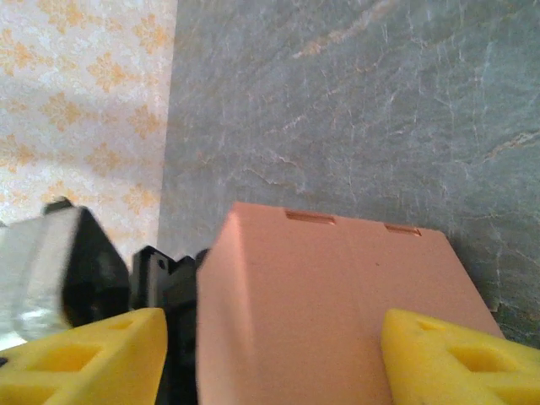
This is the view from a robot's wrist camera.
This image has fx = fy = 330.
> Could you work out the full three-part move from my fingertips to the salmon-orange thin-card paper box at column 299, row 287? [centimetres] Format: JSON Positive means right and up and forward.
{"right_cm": 1, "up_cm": 1, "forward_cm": 0}
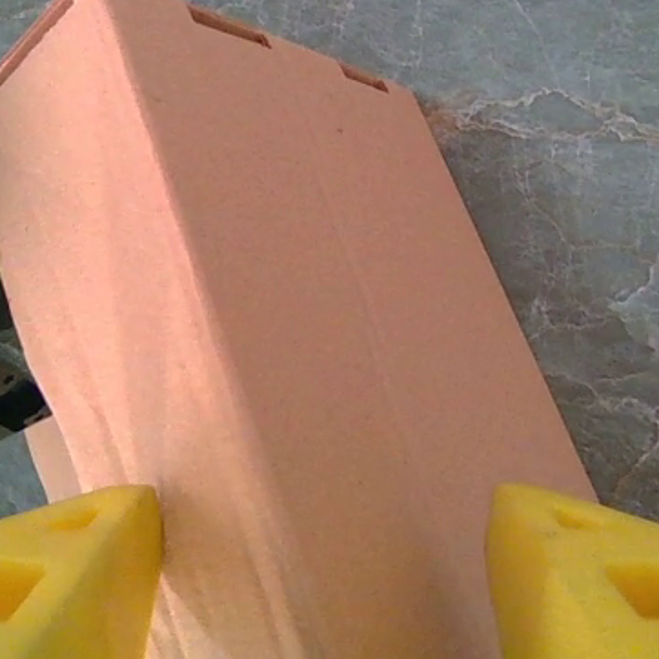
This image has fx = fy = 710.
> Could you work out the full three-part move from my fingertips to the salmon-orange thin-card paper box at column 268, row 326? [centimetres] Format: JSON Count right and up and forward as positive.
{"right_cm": -1, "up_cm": 2, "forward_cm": 1}
